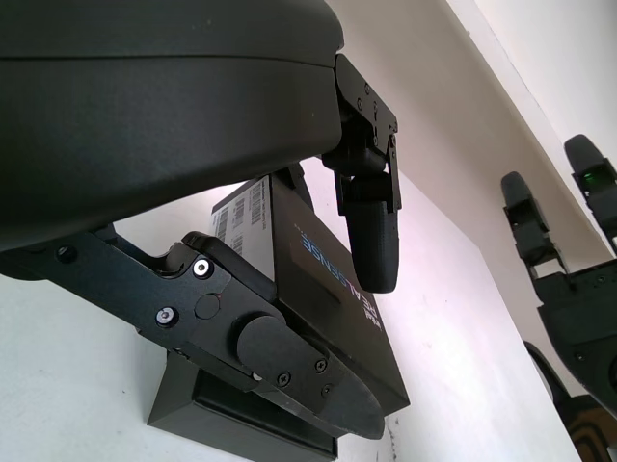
Could you check if the surface at column 513, row 27 is closer to the camera than 80 centimetres? (yes/no) -> Yes
How far away does the surface at column 529, row 30 sit from the point where this was shot? -> Its depth is about 57.5 centimetres.
For the log: distance between the surface at column 513, row 27 and the surface at column 524, row 68? -> Roughly 7.5 centimetres in a straight line.
